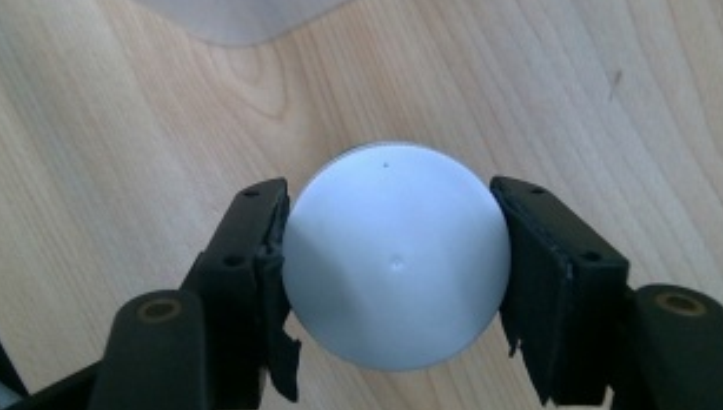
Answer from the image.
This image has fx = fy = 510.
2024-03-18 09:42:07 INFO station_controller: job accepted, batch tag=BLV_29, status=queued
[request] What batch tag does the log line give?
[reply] The batch tag is BLV_29.
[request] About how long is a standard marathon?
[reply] About 42.2 kilometres.
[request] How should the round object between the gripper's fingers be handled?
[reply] Grip it evenly on both sides and keep it level, without squeezing too hard.
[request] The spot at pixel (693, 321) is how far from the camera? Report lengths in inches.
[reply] 2.6 in
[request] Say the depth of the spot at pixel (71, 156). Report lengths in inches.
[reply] 6.3 in
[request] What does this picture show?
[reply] A black two-fingered gripper is holding a round, pale lid or lidded container above a light wood-grain surface, with part of a whitish object at the top edge.
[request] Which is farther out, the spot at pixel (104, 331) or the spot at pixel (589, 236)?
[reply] the spot at pixel (104, 331)
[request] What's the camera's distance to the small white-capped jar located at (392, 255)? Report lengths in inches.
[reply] 3.5 in
